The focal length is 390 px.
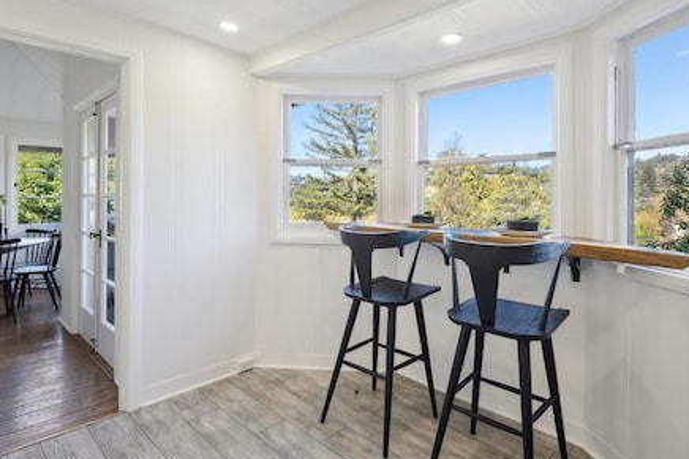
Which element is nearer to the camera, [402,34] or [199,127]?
[402,34]

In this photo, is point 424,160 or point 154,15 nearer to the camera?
point 154,15

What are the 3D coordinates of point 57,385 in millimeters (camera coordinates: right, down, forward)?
(-1949, 1040, 2803)

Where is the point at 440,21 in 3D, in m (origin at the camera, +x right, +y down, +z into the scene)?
(0.51, -1.11, 1.97)

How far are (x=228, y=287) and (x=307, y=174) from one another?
1.01 meters

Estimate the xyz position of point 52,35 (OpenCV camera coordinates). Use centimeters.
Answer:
(-154, -103, 202)

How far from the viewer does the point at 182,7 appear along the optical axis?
2.09 metres

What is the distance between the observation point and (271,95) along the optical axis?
2884 mm

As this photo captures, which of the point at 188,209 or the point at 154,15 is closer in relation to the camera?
the point at 154,15

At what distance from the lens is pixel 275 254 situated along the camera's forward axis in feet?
9.79

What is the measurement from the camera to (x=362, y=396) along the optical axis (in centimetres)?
260

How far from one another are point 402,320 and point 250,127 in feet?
5.88

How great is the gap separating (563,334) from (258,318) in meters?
2.05

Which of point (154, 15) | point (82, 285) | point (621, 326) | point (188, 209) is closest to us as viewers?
point (621, 326)

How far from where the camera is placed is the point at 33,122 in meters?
5.46

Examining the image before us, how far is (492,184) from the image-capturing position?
250 cm

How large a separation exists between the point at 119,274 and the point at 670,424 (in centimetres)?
289

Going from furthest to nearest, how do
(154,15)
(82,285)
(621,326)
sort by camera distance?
(82,285) → (154,15) → (621,326)

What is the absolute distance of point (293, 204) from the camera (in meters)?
3.03

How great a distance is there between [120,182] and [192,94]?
725 millimetres

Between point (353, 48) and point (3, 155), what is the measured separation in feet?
18.1

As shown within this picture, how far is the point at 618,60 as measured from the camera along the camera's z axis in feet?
6.19

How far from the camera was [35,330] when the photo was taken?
388 centimetres
